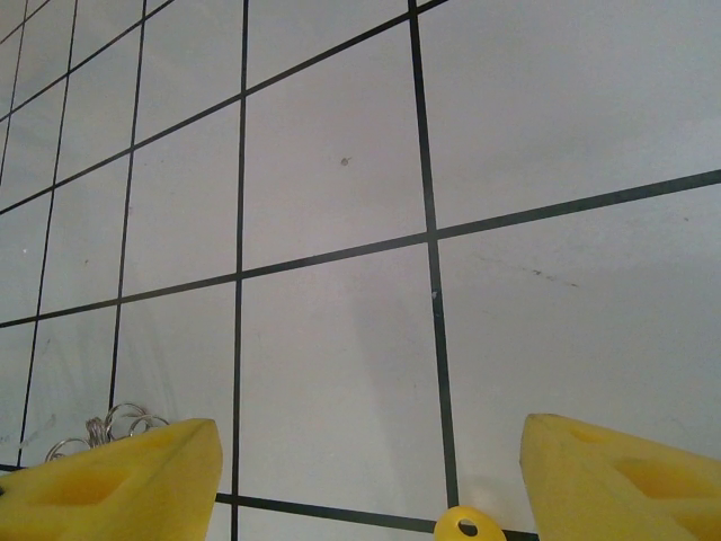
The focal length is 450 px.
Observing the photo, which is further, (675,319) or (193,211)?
(193,211)

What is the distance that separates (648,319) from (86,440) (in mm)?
285

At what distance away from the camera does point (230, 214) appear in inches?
8.91

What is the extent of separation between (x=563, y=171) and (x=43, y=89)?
0.43m

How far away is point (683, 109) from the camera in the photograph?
0.13 meters

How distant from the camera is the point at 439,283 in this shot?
161mm

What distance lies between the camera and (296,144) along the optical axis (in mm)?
211

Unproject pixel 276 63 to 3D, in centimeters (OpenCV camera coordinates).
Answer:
(-4.3, -10.9, 22.9)

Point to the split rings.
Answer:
(113, 426)

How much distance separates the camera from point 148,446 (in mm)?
77

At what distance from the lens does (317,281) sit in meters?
0.19

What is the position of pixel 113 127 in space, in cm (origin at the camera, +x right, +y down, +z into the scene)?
(-17.1, -10.2, 30.5)

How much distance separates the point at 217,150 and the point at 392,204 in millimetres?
117

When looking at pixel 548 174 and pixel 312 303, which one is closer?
pixel 548 174

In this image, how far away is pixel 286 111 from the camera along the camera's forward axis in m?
0.22

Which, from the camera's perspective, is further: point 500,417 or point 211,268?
point 211,268

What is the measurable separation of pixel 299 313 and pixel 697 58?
0.16m

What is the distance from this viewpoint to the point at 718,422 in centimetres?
11.5
